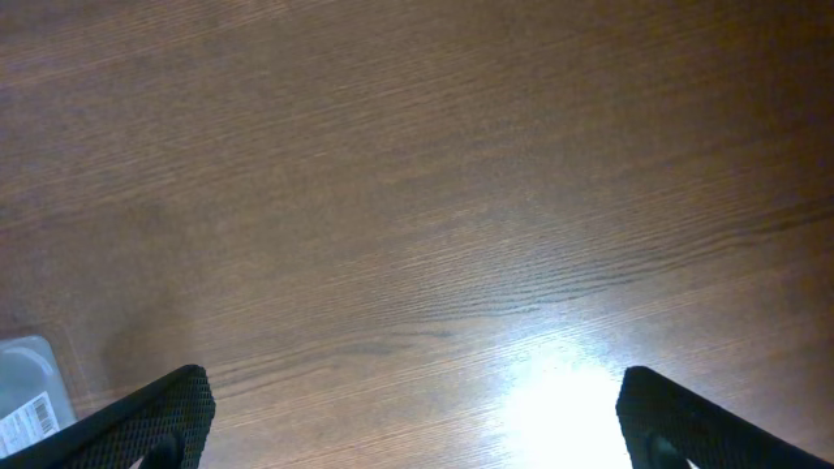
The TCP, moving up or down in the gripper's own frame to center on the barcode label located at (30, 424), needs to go 176 mm down.
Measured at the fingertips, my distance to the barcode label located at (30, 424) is 353 mm.
